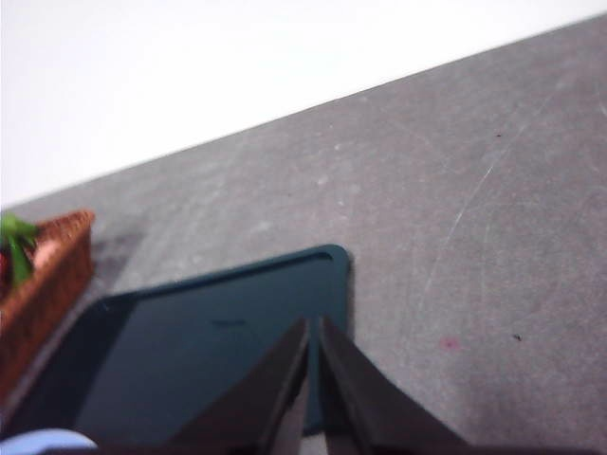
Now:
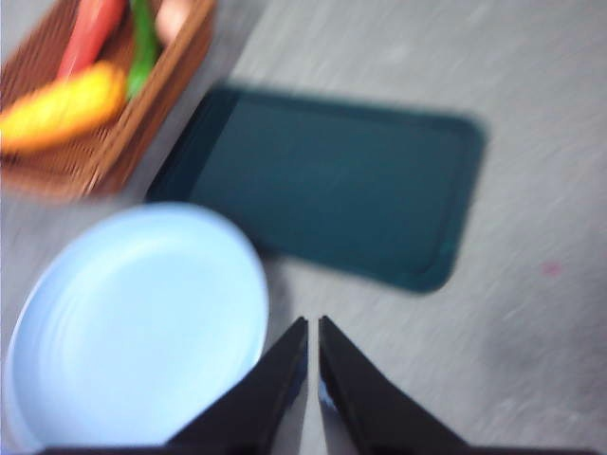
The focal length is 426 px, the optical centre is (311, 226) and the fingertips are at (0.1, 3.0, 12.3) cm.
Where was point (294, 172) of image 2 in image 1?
[168, 347]
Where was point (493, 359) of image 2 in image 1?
out of view
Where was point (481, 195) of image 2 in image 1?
[357, 306]
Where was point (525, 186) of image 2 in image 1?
[395, 283]
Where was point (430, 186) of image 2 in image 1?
[306, 311]
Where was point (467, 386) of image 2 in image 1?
out of view
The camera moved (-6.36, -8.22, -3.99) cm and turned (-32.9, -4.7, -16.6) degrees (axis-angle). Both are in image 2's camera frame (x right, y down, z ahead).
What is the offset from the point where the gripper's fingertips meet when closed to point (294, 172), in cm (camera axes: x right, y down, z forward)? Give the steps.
Match in image 1: (168, 347)
Lens distortion: small
Without the rotation = (168, 347) rotated by (32.9, 4.7, 16.6) degrees = (210, 57)
Disparity in y = 57 - 172 = -115 px
Pixels from centre = 57 - 226 = -169 px
Depth = (focal length · move down - pixels from centre · move ahead) / disparity = (426 · (-8.22) - (-169) · (-3.99)) / (-115) = (-3501.72 - 674.31) / (-115) = -4176.03 / (-115) = 36.3 cm
Right of the camera = (x - centre x) · depth / focal length = (294 - 311) · 36.3 / 426 = -1.4 cm
Down from the camera = (y - centre y) · depth / focal length = (172 - 226) · 36.3 / 426 = -4.6 cm
From the fingertips = (right, down, depth) - fingertips = (-1.4, -4.6, 36.3) - (0.1, 3.0, 12.3) = (-1.5, -7.6, 24.0) cm
If I closed now, would that point be between the fingertips? no
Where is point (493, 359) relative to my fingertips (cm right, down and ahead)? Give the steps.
Match in image 1: out of view, so can't triangulate
Estimated depth ≈ 27.3 cm
Right of the camera = (x - centre x) · depth / focal length = (493 - 311) · 27.3 / 426 = 11.7 cm
Down from the camera = (y - centre y) · depth / focal length = (359 - 226) · 27.3 / 426 = 8.5 cm
From the fingertips = (right, down, depth) - fingertips = (11.7, 8.5, 27.3) - (0.1, 3.0, 12.3) = (11.6, 5.5, 15.0) cm
If I closed now, would that point be between the fingertips? no
